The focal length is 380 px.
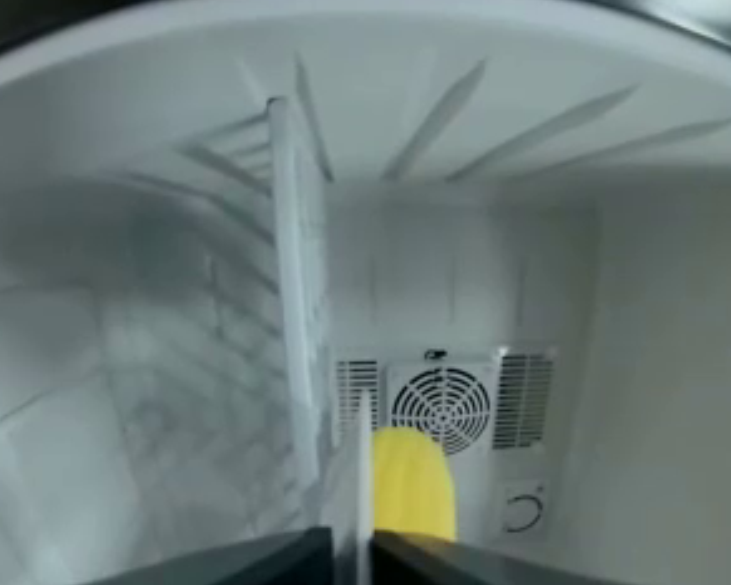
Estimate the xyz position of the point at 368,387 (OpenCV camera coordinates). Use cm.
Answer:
(0.2, 7.5, 29.2)

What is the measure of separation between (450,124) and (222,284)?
8.26 inches

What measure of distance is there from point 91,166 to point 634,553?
1.305 feet

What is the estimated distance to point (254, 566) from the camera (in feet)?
0.232

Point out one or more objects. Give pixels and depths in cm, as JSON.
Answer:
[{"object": "fridge", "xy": [38, 382], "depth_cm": 17.5}]

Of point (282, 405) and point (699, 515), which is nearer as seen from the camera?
point (699, 515)

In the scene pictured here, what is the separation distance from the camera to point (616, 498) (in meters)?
0.237

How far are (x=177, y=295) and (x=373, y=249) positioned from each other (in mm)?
153

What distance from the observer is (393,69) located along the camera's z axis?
83 mm

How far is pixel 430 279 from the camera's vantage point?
11.04 inches

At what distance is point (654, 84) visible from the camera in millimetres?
75

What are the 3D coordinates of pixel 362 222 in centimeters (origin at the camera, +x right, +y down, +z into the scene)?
(-0.2, -5.1, 27.2)

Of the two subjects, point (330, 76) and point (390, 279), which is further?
point (390, 279)

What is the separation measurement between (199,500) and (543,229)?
378 millimetres

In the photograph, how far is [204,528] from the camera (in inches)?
11.98

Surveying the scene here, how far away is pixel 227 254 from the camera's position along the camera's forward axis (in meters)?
0.272

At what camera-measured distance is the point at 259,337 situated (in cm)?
28.2
